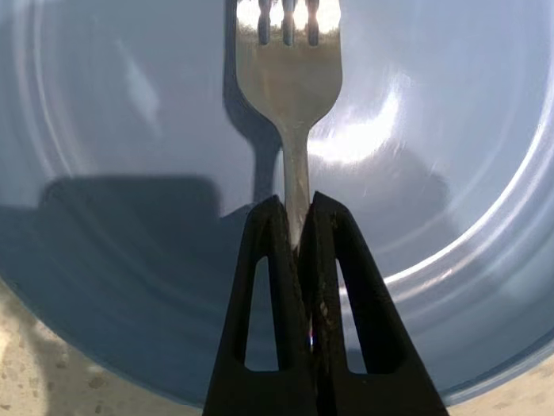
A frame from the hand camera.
1. Camera-to-fork at pixel (x=289, y=75) range?
~13.4 cm
2. How far would I have to move to get from the fork at pixel (x=289, y=75) to the plate at pixel (x=97, y=107) in a straight line?
~5.4 cm
3. How far from the camera would you say the plate at pixel (x=97, y=107) is?
~14.1 cm
4. How far does the spot at pixel (x=217, y=248) lie from the point of view of this shot?
~14.7 cm
5. How far into the scene is the spot at pixel (x=81, y=52), counting from the camera?
~14.0 cm
6. depth of the spot at pixel (x=9, y=168)
~13.3 cm
7. From this vantage point, how far off is the spot at pixel (x=353, y=153)?
~14.9 cm
8. Let me know the depth of the spot at pixel (x=295, y=28).
~13.6 cm
